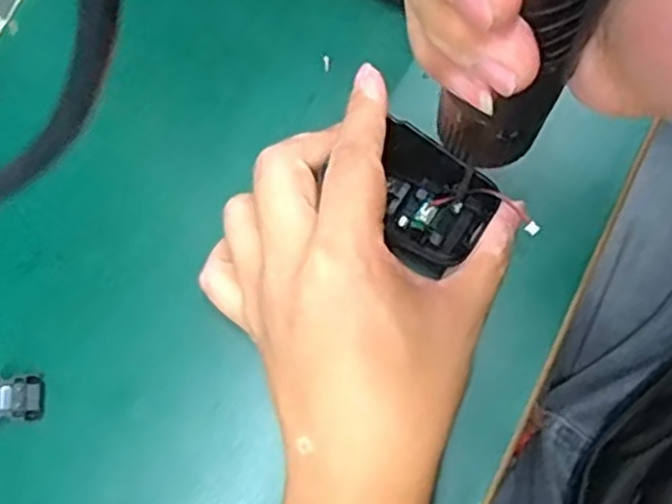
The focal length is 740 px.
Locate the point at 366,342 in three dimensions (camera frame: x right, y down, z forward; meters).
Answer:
(0.011, 0.032, 0.264)

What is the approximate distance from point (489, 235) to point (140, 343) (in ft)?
0.527

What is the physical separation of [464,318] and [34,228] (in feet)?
0.658

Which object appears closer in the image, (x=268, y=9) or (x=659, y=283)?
(x=268, y=9)

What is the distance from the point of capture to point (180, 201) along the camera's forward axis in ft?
1.124

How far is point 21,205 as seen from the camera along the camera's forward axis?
343mm

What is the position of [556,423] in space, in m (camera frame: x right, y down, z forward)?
(0.132, 0.103, 0.446)

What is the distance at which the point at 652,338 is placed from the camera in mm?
452

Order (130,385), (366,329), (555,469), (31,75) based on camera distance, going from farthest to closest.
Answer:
(555,469) > (31,75) > (130,385) > (366,329)

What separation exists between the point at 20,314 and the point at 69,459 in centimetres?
7.1

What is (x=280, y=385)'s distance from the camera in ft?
0.942

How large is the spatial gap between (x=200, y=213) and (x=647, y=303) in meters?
0.277

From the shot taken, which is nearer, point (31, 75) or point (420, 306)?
point (420, 306)

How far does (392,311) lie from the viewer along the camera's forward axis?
10.54 inches

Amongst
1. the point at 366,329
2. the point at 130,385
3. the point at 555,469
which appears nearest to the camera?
the point at 366,329

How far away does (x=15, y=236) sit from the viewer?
1.116 feet

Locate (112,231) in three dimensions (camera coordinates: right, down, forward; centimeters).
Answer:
(-10.3, -0.9, 33.9)

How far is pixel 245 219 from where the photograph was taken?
0.305m

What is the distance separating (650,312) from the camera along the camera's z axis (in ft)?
1.485

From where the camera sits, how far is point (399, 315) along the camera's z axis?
10.59 inches

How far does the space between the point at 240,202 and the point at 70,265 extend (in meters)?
0.090

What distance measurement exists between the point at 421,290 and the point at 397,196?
0.196 ft

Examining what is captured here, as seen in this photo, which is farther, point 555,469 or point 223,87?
point 555,469
